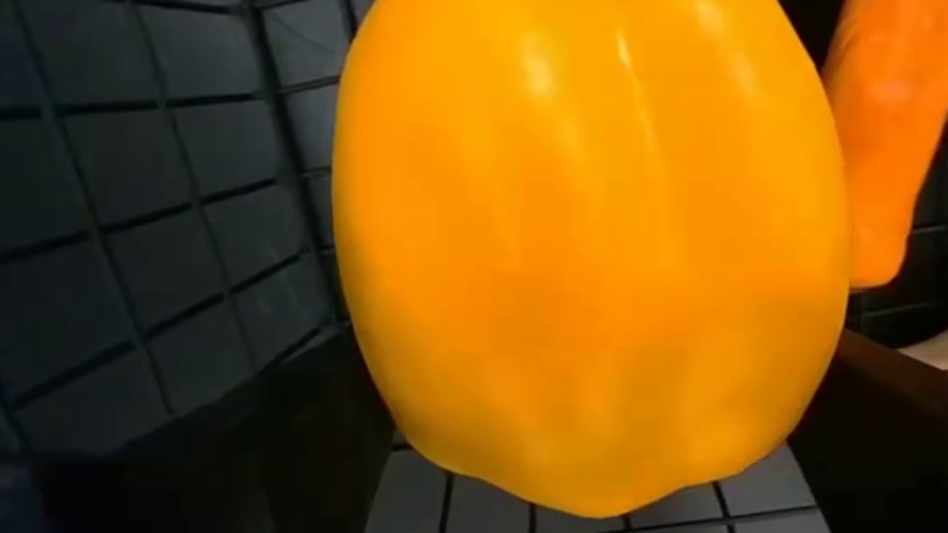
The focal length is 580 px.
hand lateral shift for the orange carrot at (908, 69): Right: 7.3 cm
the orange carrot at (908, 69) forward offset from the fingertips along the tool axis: 4.1 cm
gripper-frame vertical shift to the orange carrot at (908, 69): Up: 4.7 cm
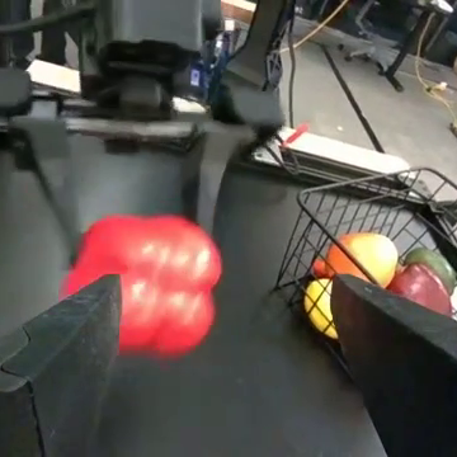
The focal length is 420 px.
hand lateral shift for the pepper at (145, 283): Left: 3.4 cm
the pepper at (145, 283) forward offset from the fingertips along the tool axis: 7.0 cm
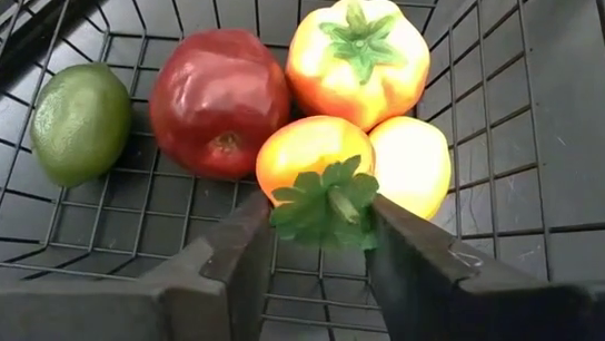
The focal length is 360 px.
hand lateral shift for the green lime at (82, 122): Left: 12.0 cm
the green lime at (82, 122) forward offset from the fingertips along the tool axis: 9.1 cm
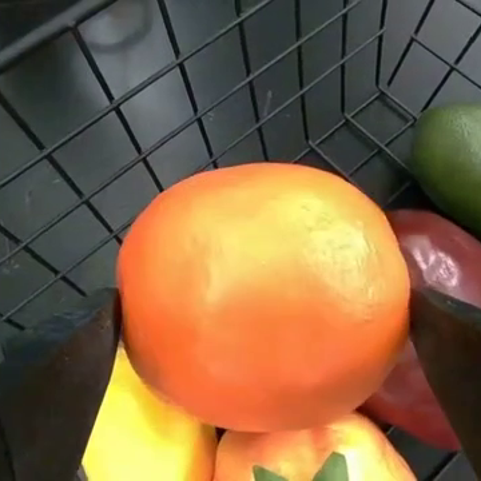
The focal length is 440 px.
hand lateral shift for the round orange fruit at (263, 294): Left: 0.5 cm
